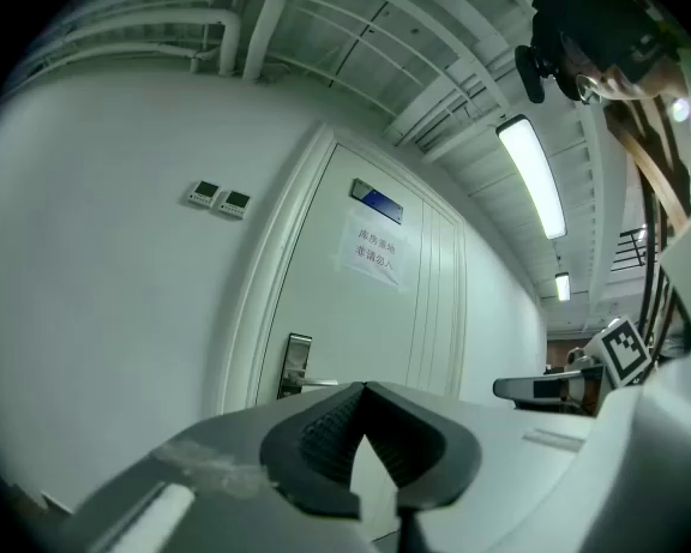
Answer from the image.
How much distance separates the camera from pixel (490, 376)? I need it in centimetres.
93.5 cm
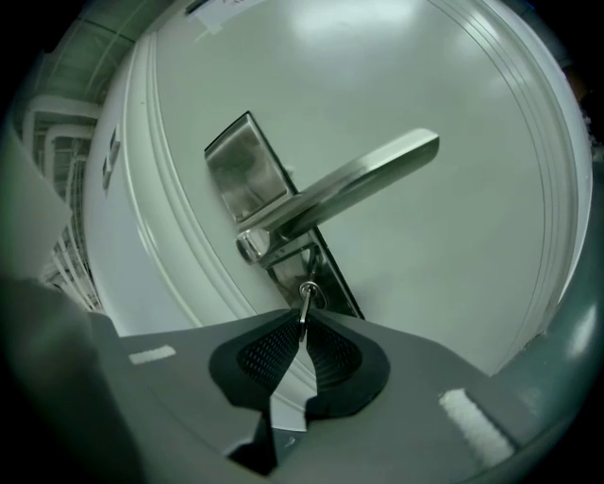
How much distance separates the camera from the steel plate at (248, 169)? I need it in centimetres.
11.8 cm
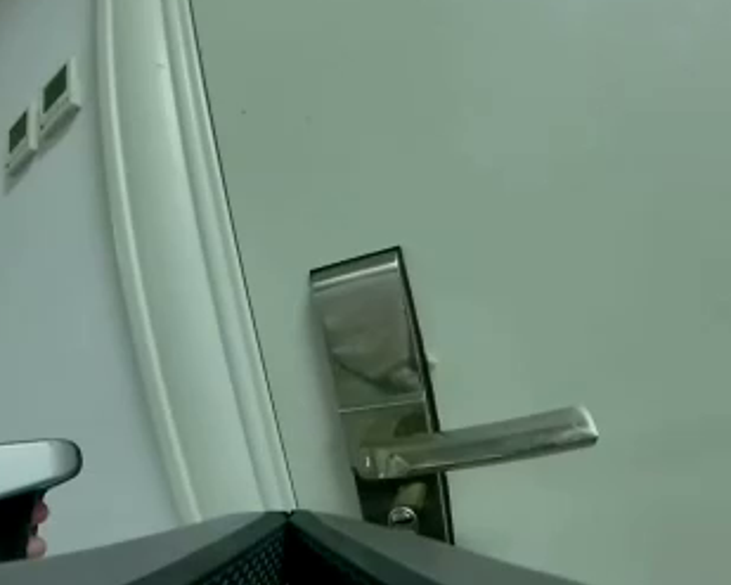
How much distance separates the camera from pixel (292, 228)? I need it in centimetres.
26.8 cm
